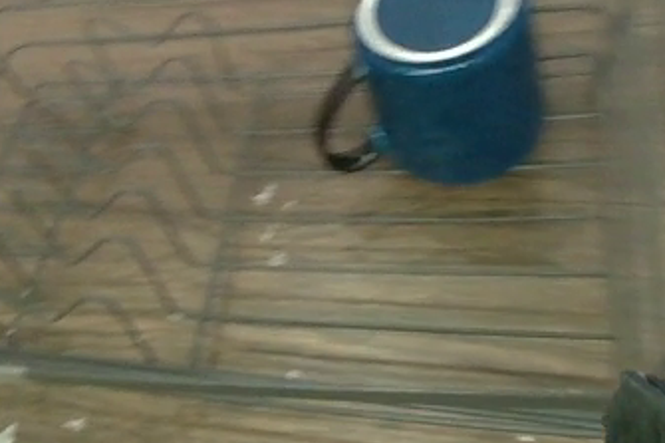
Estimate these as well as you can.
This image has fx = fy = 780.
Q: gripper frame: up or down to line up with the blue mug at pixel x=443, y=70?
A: Down.
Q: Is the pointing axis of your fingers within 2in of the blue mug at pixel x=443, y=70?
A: No.
